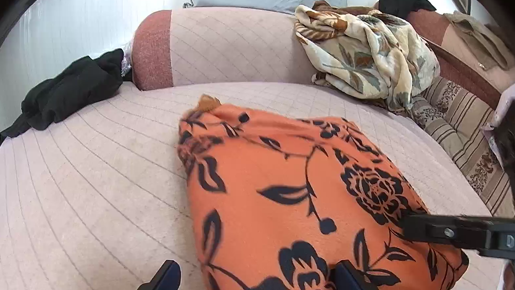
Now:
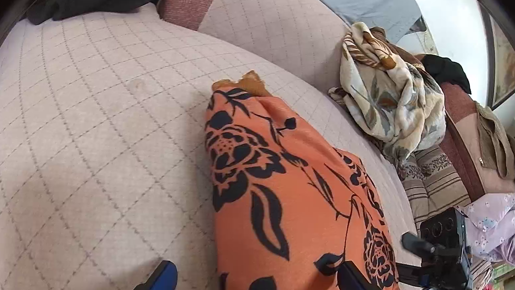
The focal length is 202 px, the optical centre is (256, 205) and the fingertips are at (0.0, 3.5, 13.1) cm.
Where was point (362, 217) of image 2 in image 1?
[334, 157]
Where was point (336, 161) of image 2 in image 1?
[299, 127]
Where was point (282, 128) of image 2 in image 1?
[238, 125]
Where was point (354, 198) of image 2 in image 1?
[319, 145]
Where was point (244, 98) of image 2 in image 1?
[199, 116]
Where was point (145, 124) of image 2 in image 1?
[142, 165]
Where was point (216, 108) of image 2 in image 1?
[181, 132]
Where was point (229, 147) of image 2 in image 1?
[188, 149]
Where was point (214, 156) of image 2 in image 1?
[184, 162]
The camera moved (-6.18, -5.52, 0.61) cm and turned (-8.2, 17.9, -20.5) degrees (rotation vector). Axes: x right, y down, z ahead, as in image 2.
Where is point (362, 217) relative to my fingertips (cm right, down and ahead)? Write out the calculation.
Same point in image 1: (334, 157)
Lens distortion: too large to triangulate
Estimated depth ≈ 15.4 cm
Right of the camera ≈ 9.0 cm
Down from the camera ≈ 1.1 cm
From the fingertips = (right, down, depth) − fingertips = (9.0, 1.1, 15.4) − (0.0, 3.5, 13.1) = (9.0, -2.4, 2.3) cm
Is that point where the fingertips would close? no
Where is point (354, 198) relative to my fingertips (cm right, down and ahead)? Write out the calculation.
Same point in image 1: (319, 145)
Lens distortion: small
With the camera's turn undone = (319, 145) rotated by (8.2, -17.9, 20.5) degrees = (278, 132)
Parallax in x = 278 − 354 = -76 px
Pixels from centre = 278 − 256 = 22 px
Depth = (focal length × move right − pixels from centre × move ahead) / parallax = (202 × (-6.18) − 22 × 0.61) / (-76) = (-1248.36 − 13.42) / (-76) = -1261.78 / (-76) = 16.6 cm
Right of the camera ≈ 8.7 cm
Down from the camera ≈ -0.6 cm
From the fingertips = (right, down, depth) − fingertips = (8.7, -0.6, 16.6) − (0.0, 3.5, 13.1) = (8.7, -4.1, 3.5) cm
Is that point where the fingertips would close? no
